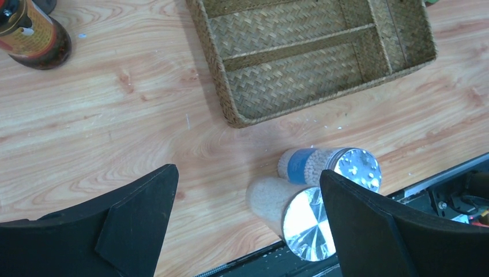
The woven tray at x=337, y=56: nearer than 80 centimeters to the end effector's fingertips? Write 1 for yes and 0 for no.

1

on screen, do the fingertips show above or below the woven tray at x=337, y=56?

below

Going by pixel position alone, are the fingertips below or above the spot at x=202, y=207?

above

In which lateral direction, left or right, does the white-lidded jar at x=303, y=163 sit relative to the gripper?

right

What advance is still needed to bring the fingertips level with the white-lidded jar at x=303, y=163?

9.3 centimeters

